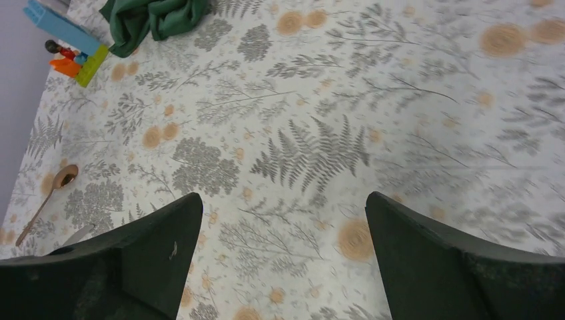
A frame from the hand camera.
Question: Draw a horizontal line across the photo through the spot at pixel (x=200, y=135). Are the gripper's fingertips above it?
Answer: no

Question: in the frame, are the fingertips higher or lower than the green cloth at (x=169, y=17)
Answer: lower

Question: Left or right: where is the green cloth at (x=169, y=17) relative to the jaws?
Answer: left

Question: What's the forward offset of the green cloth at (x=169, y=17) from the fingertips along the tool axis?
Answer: roughly 389 mm

